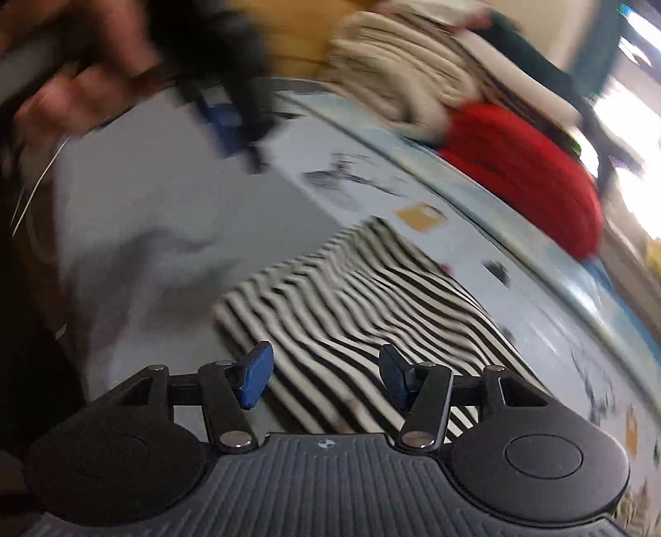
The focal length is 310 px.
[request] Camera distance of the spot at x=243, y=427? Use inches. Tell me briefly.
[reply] The distance between the lens and the spot at x=243, y=427 is 2.4 in.
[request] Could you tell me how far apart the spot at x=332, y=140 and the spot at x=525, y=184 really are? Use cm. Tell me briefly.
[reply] The distance separating the spot at x=332, y=140 and the spot at x=525, y=184 is roughly 54.7 cm.
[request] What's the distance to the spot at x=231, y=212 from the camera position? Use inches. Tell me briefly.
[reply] The distance from the camera to the spot at x=231, y=212 is 17.0 in.
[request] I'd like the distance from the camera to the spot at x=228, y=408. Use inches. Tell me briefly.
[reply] The distance from the camera to the spot at x=228, y=408 is 2.7 in.
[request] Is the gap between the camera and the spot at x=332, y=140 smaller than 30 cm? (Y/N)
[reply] N.
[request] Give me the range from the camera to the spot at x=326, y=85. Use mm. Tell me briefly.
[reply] In camera coordinates, the spot at x=326, y=85 has a depth of 1044 mm.
